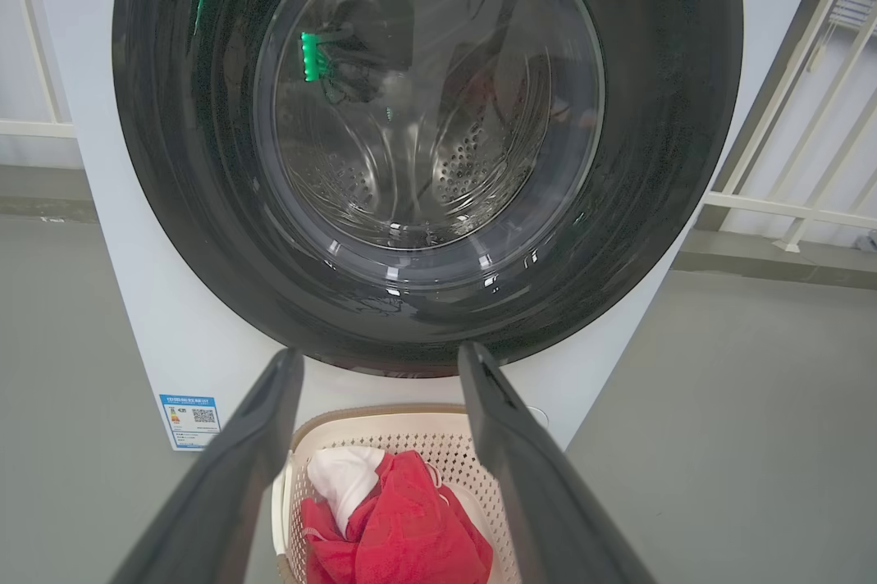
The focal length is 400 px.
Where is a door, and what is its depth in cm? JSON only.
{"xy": [426, 312], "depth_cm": 40.7}
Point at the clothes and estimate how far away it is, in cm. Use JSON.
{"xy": [401, 542], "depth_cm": 35.6}
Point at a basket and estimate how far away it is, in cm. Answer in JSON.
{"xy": [435, 431], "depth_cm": 51.2}
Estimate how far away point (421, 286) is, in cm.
42.0
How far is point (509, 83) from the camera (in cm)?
33.0
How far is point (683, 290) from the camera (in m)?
1.096
